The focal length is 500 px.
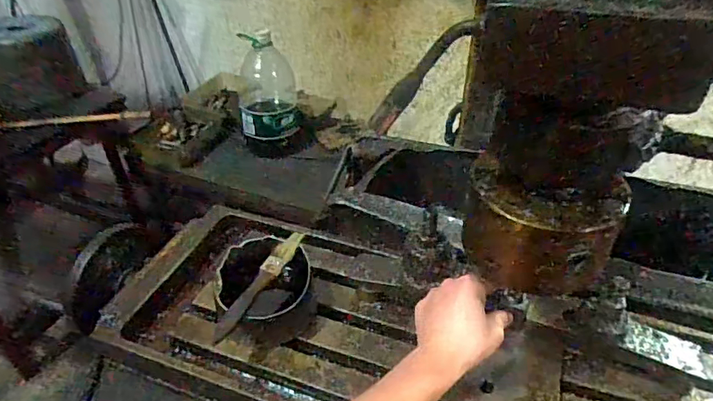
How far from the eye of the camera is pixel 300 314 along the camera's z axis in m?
0.551

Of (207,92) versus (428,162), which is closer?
(428,162)

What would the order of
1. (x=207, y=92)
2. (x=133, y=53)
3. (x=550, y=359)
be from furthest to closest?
(x=133, y=53) > (x=207, y=92) > (x=550, y=359)

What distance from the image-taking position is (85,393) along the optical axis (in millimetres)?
437

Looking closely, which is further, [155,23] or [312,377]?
[155,23]

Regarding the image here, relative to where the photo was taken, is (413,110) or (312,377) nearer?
(312,377)

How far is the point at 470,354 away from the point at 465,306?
43 millimetres

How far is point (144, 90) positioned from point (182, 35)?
301 mm

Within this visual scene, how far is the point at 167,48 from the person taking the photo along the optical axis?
86.87 inches

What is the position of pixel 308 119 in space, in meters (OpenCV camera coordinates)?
(-0.157, -0.266, 1.629)

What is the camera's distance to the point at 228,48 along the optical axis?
2.147 m

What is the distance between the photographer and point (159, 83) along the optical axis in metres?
2.192

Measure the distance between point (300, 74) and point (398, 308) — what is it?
1474mm

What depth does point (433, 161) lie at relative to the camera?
732mm

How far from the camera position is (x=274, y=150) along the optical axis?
1584 millimetres

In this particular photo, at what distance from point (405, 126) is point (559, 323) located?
1437 mm

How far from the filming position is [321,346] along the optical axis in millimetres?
526

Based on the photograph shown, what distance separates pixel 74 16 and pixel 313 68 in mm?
1049

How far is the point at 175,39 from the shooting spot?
7.265 feet

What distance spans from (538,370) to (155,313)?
424 millimetres

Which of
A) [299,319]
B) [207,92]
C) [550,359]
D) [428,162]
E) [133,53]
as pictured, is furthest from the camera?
[133,53]

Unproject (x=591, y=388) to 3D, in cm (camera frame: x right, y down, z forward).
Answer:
(22.9, 18.2, 47.9)

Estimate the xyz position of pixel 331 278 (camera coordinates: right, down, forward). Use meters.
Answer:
(-0.030, 0.094, 0.600)
